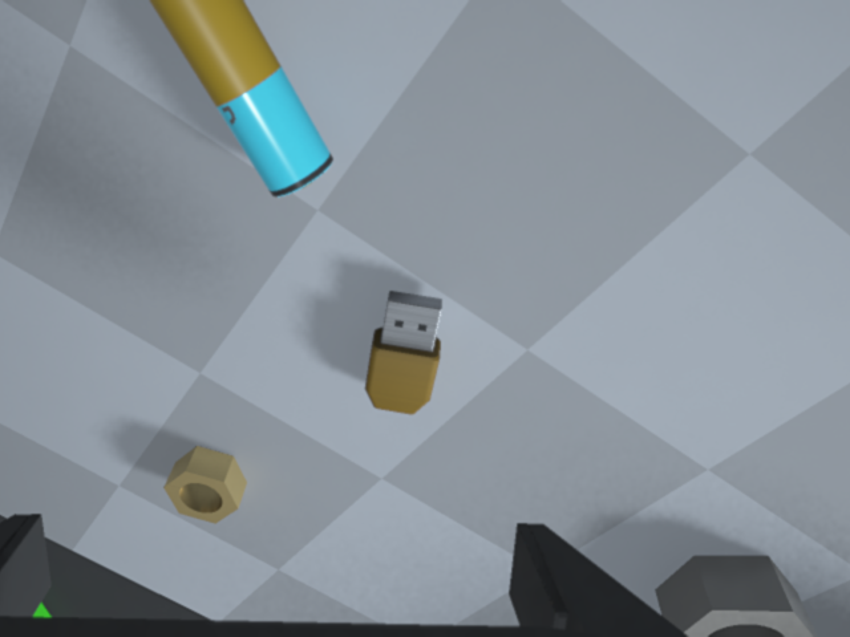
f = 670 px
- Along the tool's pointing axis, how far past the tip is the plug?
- 0.031m
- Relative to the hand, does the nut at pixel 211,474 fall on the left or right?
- left
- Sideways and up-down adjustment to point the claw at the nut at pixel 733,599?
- right: 0.115m; down: 0.039m
